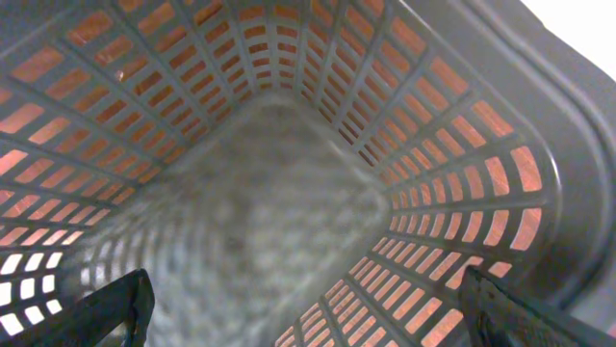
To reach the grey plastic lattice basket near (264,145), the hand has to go left.
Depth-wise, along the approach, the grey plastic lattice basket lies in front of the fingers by 12 inches.
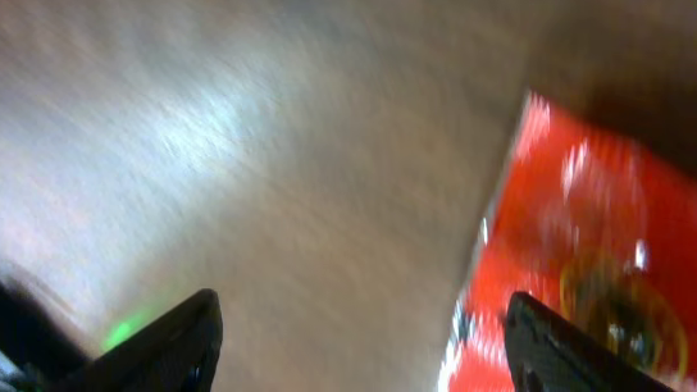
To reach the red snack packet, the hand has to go right.
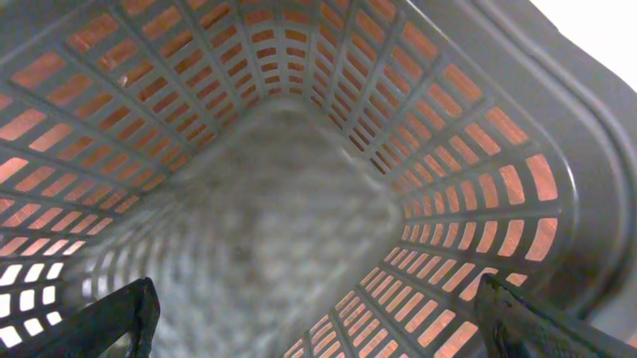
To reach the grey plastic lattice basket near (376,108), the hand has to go right.
